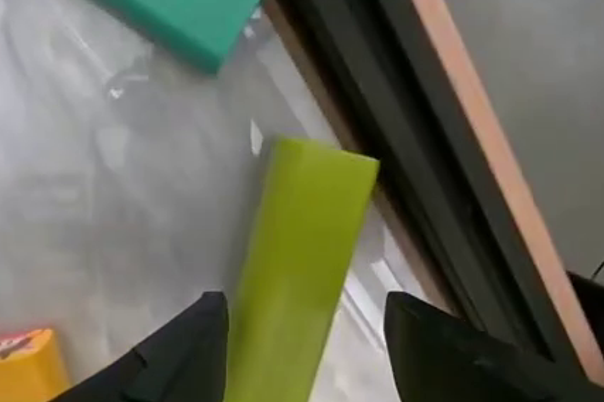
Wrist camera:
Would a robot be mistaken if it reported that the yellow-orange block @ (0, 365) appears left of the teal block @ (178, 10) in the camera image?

no

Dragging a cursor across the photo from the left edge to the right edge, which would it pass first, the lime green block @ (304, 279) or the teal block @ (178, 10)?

the teal block

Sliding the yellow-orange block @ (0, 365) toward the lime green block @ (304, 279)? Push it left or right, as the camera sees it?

right

